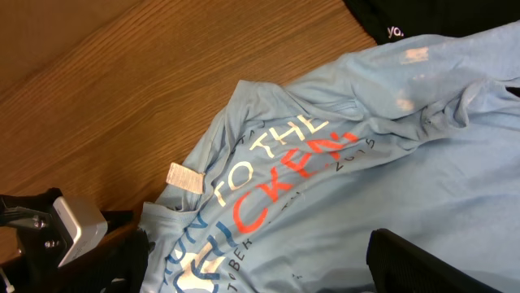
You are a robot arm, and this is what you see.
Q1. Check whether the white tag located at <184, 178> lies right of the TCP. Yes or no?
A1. No

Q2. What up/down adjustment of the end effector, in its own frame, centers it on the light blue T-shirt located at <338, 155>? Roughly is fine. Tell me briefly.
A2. You'd move 6 centimetres down.

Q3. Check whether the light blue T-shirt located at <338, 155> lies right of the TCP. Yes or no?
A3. Yes

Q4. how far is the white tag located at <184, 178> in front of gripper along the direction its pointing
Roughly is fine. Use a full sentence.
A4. The forward distance from the fingertips along the approach axis to the white tag located at <184, 178> is 20 centimetres.

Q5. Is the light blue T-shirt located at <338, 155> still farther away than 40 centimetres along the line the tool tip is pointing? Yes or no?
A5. No

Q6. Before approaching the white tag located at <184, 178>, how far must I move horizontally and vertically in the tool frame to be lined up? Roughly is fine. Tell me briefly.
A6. You'd move 9 centimetres left and 10 centimetres down.

